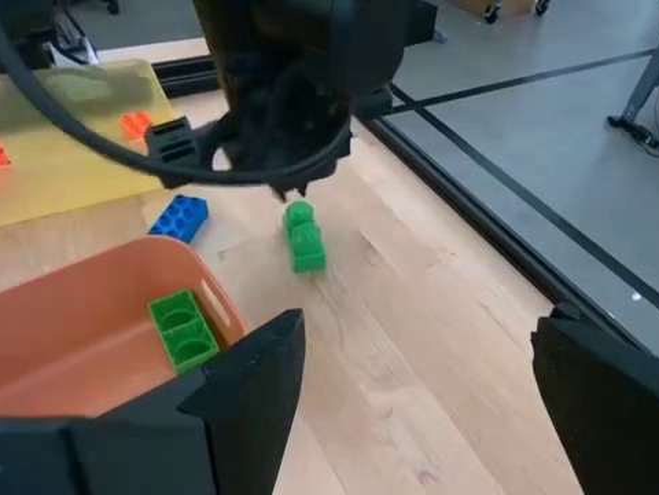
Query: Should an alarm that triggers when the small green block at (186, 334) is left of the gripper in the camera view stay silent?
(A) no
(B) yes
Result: (A)
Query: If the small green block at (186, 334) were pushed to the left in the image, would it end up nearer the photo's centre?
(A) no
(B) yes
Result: (A)
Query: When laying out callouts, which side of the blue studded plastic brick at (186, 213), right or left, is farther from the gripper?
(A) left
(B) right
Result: (A)
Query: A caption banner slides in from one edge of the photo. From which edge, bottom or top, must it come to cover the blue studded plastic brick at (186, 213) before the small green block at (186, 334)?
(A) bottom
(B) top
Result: (B)
